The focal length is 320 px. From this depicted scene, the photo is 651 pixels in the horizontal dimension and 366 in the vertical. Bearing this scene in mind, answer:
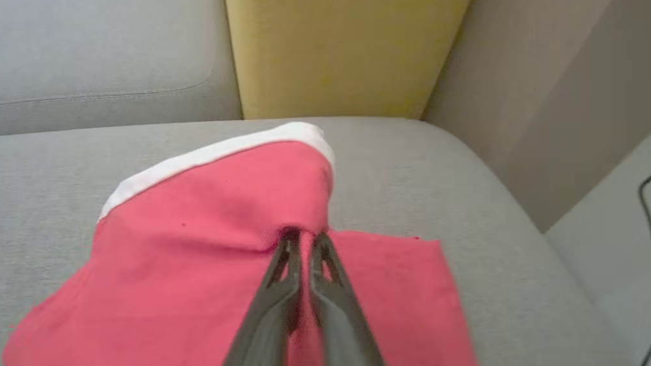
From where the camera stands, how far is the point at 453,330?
0.740ft

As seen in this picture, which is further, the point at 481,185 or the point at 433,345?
the point at 481,185

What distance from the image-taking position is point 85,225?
24.2cm

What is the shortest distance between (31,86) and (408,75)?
0.568 meters

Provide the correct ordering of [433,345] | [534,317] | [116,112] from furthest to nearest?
1. [116,112]
2. [534,317]
3. [433,345]

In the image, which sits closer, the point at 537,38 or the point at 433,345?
the point at 433,345

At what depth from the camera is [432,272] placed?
0.851 feet

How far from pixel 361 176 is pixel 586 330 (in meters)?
0.229

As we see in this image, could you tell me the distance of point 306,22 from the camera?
429mm

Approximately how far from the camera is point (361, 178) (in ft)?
1.115

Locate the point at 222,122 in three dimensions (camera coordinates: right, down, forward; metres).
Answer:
(-0.120, -0.070, 0.373)

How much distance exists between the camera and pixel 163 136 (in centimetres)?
34.7

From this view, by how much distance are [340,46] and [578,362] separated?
1.433ft

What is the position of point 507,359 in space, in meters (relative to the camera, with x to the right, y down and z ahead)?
(0.130, 0.126, 0.222)

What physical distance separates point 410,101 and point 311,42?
0.222 meters

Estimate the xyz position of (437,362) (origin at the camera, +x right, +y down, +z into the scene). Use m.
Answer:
(0.074, 0.119, 0.204)

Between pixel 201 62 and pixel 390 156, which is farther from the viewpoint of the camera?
pixel 201 62

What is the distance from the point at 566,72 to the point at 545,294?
0.950ft

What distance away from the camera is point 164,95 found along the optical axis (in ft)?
1.613

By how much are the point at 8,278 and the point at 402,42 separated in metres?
0.529

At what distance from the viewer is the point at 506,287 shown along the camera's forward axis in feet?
0.874

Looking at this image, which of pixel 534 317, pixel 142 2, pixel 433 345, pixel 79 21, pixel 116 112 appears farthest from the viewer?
pixel 142 2

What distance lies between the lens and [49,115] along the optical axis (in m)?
0.433
